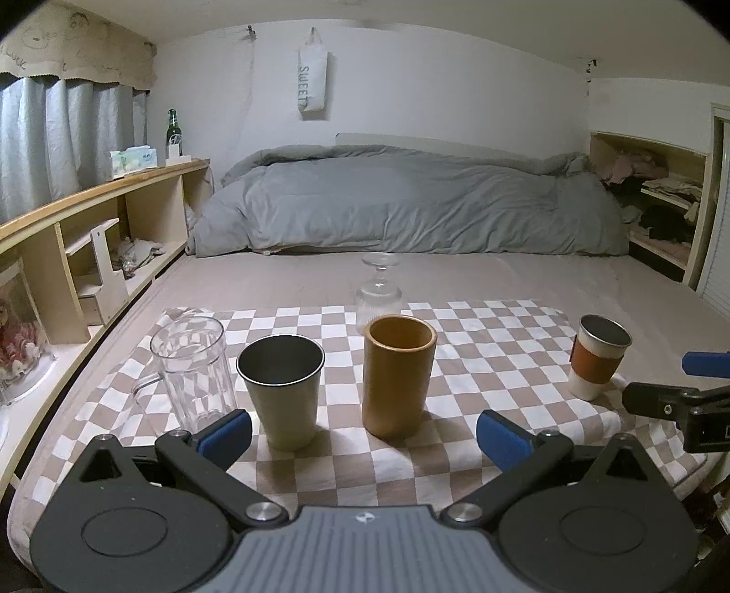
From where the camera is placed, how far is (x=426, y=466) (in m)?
0.328

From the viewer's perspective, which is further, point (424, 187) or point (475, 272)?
point (424, 187)

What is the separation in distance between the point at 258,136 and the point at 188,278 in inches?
30.82

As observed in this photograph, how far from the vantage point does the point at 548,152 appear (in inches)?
55.30

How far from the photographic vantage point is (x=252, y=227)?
1.038 metres

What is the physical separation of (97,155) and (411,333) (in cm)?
128.7

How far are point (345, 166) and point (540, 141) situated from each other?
1.053 metres

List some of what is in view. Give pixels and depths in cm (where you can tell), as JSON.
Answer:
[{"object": "wooden shelf", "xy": [91, 219]}, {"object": "brown wooden cup", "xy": [398, 374], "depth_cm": 31.4}, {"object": "checkered cloth", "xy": [479, 347], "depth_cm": 51.8}, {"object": "grey duvet", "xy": [411, 205], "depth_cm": 113.9}, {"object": "clear mug", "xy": [192, 370]}, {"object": "bottle", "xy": [174, 132], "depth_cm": 109.0}]

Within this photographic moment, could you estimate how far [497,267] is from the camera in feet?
3.523

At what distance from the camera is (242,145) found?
48.99 inches

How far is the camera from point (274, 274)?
941 millimetres

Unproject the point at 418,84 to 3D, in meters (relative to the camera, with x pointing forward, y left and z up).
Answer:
(1.201, -0.241, 1.094)

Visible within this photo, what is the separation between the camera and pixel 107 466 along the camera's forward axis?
0.073 meters

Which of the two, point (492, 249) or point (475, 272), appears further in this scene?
point (492, 249)

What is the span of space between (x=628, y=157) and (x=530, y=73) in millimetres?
688

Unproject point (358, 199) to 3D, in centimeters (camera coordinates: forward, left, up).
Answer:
(110.9, 1.8, 45.7)

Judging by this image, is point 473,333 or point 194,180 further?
point 194,180

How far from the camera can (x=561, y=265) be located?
1.131 meters
